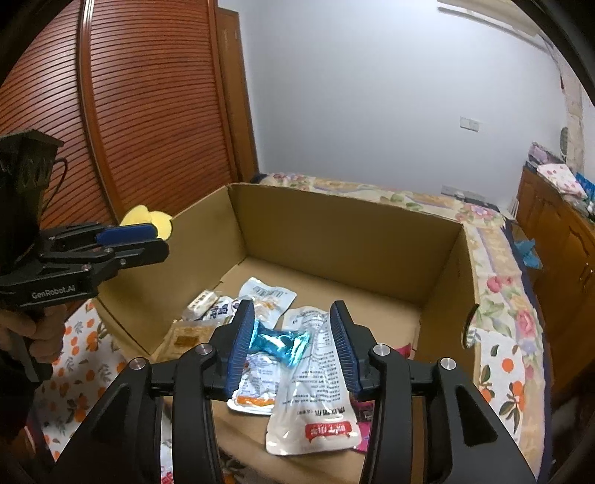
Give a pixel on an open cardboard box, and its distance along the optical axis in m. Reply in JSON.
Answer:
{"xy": [334, 231], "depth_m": 0.264}

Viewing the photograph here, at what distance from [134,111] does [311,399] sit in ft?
3.252

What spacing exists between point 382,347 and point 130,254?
0.163 meters

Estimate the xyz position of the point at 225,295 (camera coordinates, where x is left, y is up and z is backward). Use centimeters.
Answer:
(9.1, -6.8, -30.6)

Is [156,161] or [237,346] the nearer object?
[237,346]

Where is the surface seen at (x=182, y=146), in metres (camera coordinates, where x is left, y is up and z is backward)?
(0.486, 0.446, -0.873)

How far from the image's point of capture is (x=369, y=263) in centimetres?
26.2

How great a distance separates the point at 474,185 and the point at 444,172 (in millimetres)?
311

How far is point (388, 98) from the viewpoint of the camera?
1.378 meters

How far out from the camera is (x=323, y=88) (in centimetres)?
154.1

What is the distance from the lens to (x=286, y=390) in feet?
0.584

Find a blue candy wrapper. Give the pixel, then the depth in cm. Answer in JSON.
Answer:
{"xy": [282, 342], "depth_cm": 21.7}

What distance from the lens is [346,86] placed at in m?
1.455

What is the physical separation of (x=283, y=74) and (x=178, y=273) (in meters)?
2.009

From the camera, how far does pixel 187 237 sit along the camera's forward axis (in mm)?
268

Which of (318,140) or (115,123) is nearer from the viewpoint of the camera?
(115,123)

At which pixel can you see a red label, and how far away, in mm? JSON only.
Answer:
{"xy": [328, 430], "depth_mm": 138}

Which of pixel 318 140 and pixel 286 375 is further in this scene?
pixel 318 140

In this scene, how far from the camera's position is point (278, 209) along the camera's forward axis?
0.290 m

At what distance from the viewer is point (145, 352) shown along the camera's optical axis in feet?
0.721
